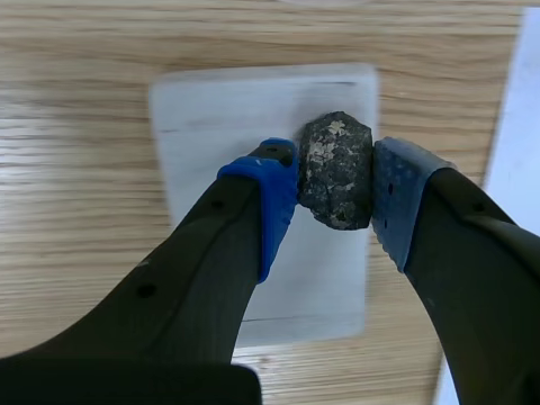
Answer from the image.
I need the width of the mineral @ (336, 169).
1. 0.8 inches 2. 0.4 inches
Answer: 1
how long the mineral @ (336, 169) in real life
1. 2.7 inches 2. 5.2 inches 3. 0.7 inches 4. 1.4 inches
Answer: 4
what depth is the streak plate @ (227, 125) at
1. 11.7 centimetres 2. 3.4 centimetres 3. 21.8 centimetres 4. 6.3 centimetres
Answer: 1
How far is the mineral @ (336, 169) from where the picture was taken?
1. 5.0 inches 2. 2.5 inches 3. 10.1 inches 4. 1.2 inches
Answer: 1
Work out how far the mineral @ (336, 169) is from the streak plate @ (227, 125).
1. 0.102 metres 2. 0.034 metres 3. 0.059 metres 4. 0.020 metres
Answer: 2
